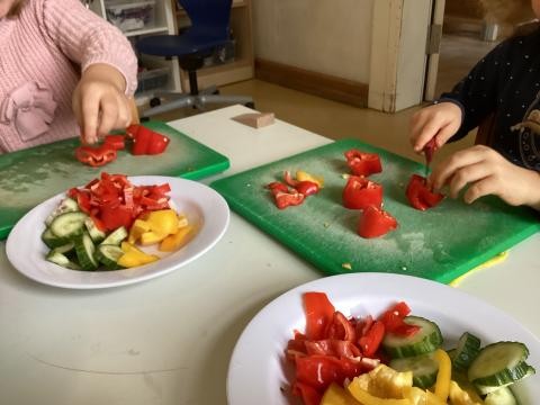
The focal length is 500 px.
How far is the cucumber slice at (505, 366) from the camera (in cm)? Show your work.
Edges: (467, 371), (534, 371)
Actual span ≈ 5.6 cm
Span in pixels = 534 - 467 = 67 px
Depth = focal length · actual span / span in pixels = 500 · 5.6 / 67 = 41.8 cm
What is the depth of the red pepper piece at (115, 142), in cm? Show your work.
Edges: (102, 141), (125, 141)
Actual span ≈ 4.5 cm
Span in pixels = 125 - 102 = 23 px
Depth = focal length · actual span / span in pixels = 500 · 4.5 / 23 = 97.8 cm
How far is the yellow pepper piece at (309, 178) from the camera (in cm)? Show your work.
Edges: (295, 174), (323, 183)
Actual span ≈ 4.8 cm
Span in pixels = √((323 - 295)² + (183 - 174)²) = 29 px
Depth = focal length · actual span / span in pixels = 500 · 4.8 / 29 = 82.8 cm
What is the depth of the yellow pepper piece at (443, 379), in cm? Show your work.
Edges: (444, 350), (442, 400)
Actual span ≈ 4.3 cm
Span in pixels = √((444 - 442)² + (400 - 350)²) = 50 px
Depth = focal length · actual span / span in pixels = 500 · 4.3 / 50 = 43.0 cm
